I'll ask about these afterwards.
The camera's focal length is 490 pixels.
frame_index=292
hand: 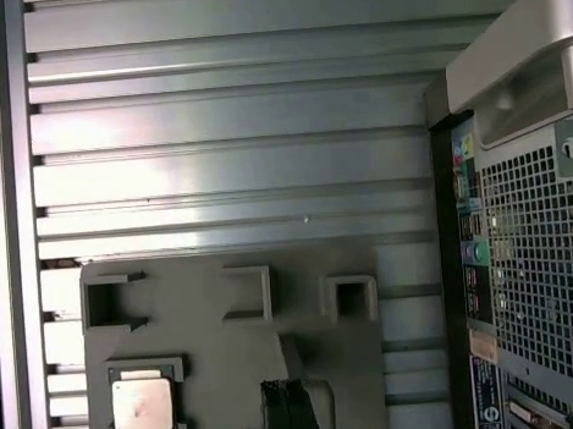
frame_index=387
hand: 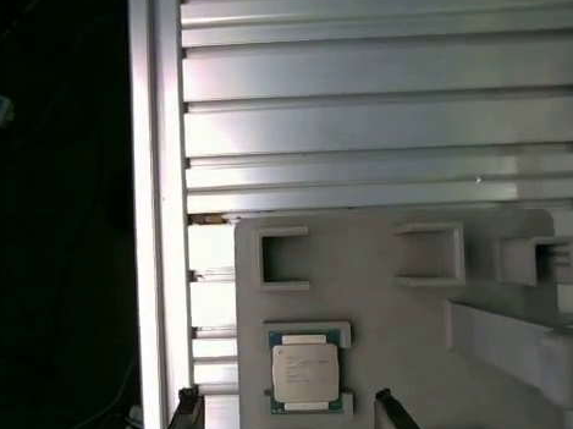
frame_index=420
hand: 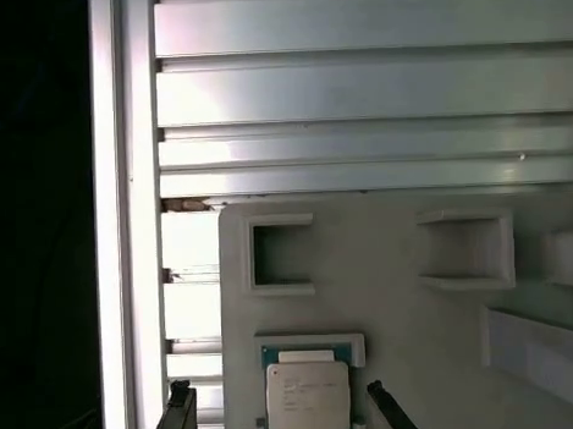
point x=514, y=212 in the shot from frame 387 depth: 13.5 inches
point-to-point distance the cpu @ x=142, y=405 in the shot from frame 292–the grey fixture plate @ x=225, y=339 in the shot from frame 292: 2.9 inches
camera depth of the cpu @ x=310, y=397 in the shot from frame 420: 9.7 inches
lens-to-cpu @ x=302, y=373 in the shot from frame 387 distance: 12.3 inches
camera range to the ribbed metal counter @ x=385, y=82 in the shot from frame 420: 11.0 inches
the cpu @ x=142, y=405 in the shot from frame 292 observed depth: 12.9 inches
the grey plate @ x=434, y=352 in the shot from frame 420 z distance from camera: 10.5 inches
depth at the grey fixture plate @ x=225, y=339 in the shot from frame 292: 13.7 inches
